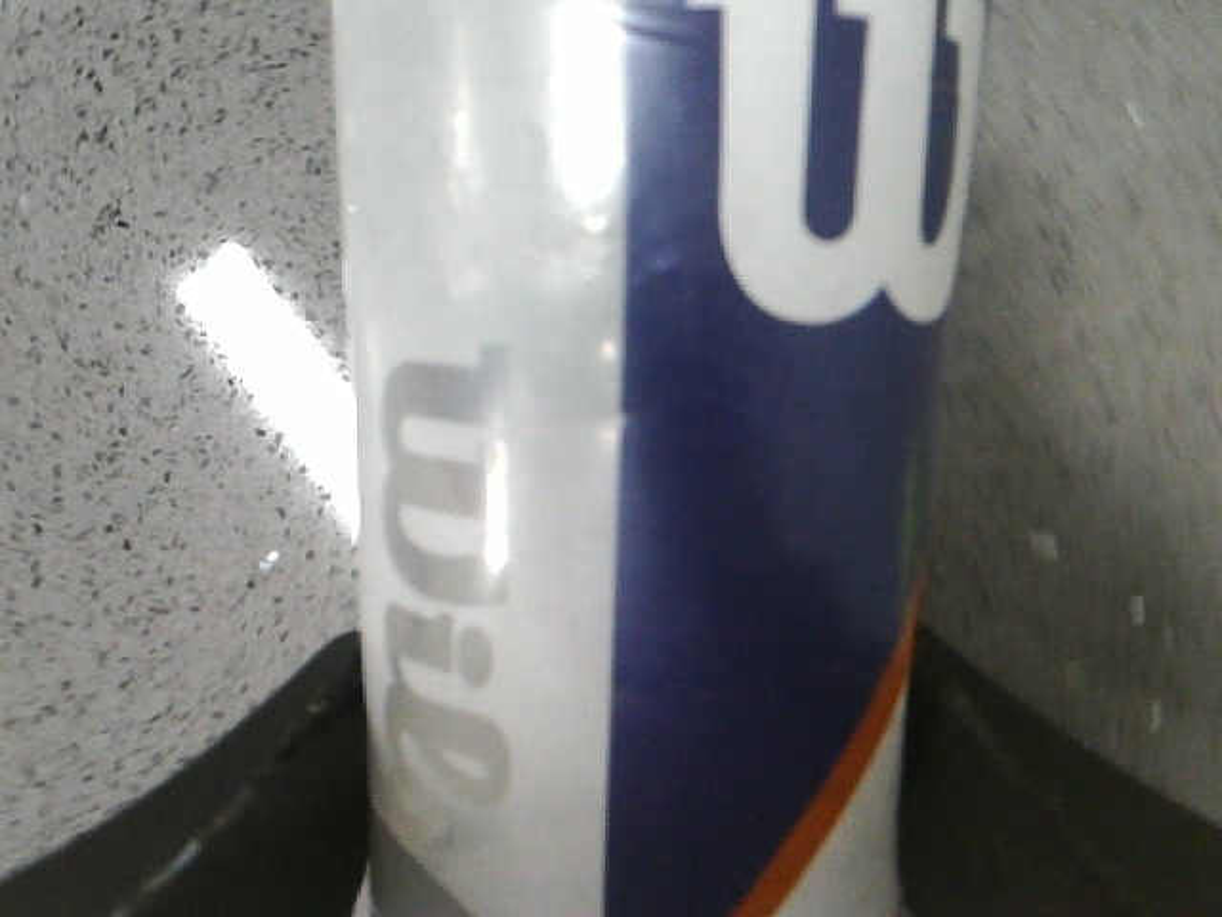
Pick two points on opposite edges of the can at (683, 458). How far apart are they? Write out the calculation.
Actual span ≈ 6.2 cm
Opposite edges: (361, 458), (925, 458)
Apparent span = 925 - 361 = 564 px
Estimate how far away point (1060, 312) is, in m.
0.214
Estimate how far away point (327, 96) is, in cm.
22.1
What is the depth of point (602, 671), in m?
0.093
